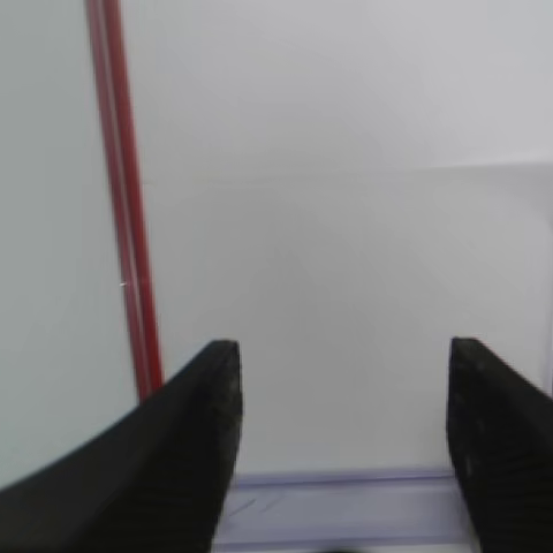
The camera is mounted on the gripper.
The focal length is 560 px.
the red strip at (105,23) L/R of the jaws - left
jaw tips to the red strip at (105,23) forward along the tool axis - 10 centimetres
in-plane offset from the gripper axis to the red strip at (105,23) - left 8 centimetres, up 7 centimetres
